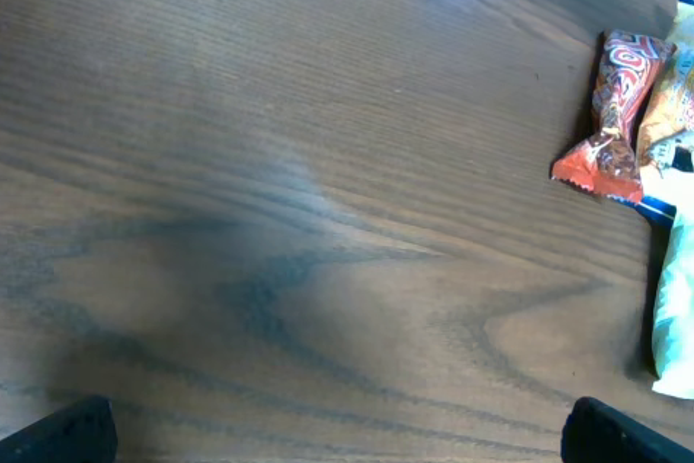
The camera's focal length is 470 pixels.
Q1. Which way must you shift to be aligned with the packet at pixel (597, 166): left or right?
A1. Right

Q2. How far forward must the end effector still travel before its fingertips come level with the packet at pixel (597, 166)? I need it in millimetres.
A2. 209mm

